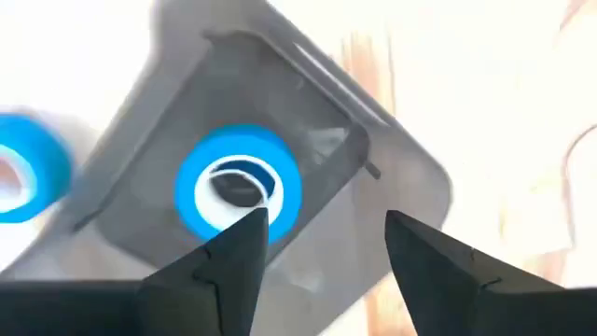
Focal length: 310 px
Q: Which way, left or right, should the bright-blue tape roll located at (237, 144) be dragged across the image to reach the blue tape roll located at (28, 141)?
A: Left
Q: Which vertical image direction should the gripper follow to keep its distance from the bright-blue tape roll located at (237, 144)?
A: Down
